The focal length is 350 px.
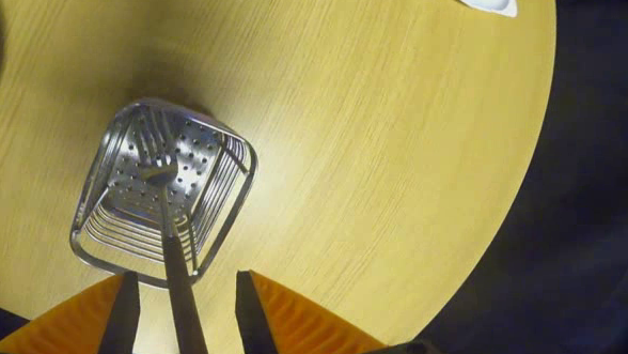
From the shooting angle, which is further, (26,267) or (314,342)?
(26,267)

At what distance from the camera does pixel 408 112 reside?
0.310m

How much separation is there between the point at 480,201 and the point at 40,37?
479 mm

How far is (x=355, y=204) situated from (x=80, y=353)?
26.7cm

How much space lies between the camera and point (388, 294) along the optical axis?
1.258 feet

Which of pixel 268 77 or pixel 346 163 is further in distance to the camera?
pixel 346 163

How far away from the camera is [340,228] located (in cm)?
32.1

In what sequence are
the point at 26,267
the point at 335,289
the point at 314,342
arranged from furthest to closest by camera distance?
the point at 335,289
the point at 26,267
the point at 314,342

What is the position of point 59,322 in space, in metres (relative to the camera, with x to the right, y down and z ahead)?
(-0.077, 0.059, 0.084)

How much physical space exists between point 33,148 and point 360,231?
29.7cm

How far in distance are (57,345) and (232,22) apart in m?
0.252

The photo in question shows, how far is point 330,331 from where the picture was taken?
0.107m

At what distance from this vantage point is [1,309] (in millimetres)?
231

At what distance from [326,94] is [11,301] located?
0.374 m

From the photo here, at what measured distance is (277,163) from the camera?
277mm

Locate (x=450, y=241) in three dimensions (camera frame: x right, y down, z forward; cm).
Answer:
(16.8, 8.7, 39.2)

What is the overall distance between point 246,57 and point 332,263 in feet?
0.746

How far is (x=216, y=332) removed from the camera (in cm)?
32.1

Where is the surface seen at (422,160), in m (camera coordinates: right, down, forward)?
(0.108, -0.015, 0.333)

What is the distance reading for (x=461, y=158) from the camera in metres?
0.355

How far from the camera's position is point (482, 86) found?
0.334m

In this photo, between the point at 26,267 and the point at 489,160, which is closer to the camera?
the point at 26,267

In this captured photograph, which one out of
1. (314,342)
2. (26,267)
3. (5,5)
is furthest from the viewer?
(26,267)
